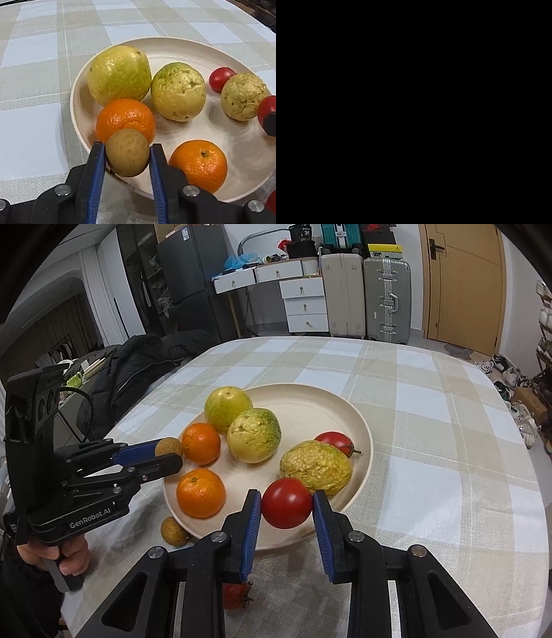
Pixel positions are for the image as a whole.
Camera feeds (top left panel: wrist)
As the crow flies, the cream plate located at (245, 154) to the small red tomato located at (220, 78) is 8.3 cm.
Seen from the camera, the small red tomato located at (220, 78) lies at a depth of 21.1 cm.
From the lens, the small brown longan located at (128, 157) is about 11.2 cm away.
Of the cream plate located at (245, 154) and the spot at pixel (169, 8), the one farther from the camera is the spot at pixel (169, 8).
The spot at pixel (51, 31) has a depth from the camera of 29.1 cm.
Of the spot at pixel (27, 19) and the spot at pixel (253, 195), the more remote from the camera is the spot at pixel (27, 19).
